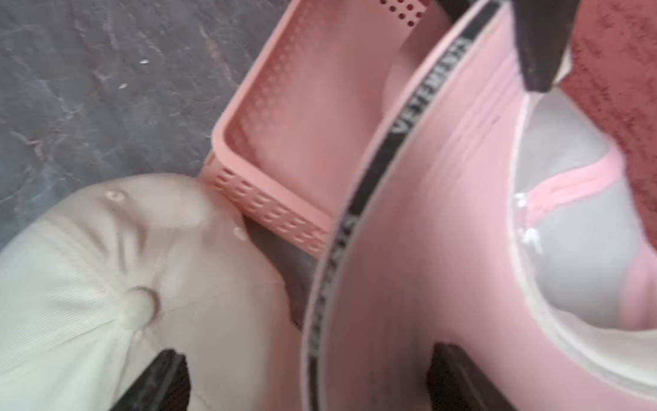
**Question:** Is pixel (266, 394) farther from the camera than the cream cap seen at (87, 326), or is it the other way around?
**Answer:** pixel (266, 394)

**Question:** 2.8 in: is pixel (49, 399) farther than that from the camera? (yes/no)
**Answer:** Yes.

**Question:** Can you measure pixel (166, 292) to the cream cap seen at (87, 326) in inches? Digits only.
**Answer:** 1.2

